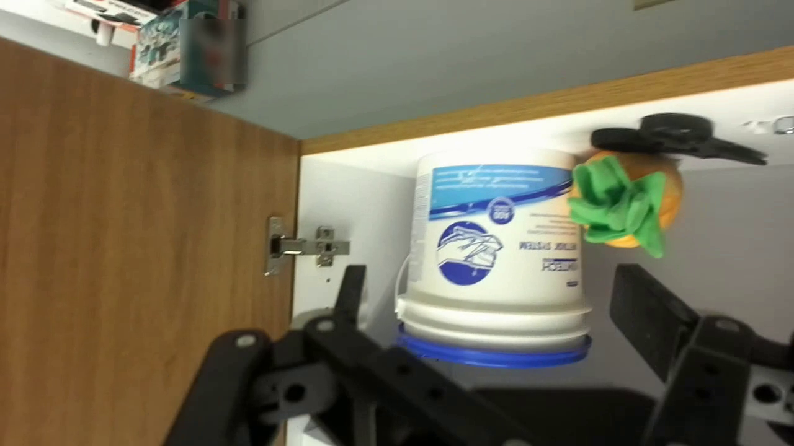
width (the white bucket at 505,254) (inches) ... 6.7
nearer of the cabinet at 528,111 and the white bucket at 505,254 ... cabinet
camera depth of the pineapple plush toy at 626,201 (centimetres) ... 31.0
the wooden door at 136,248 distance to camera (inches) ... 12.6
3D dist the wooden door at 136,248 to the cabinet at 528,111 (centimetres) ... 29.1
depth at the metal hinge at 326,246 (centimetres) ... 49.2
